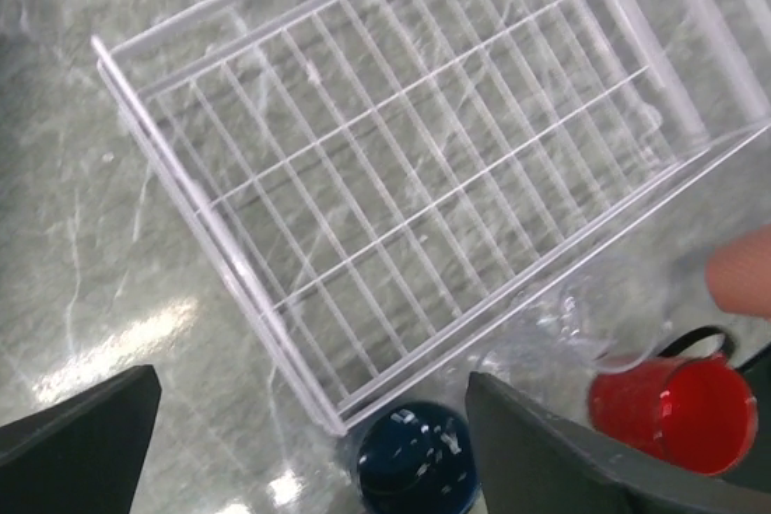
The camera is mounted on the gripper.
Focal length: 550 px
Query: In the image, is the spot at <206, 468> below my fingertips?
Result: yes
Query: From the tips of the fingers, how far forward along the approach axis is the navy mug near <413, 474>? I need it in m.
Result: 0.090 metres
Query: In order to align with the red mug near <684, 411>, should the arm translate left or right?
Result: right
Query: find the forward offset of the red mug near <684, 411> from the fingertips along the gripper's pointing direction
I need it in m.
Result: 0.149 metres
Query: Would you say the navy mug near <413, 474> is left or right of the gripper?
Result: right
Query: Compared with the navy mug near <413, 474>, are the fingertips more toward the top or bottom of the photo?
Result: top
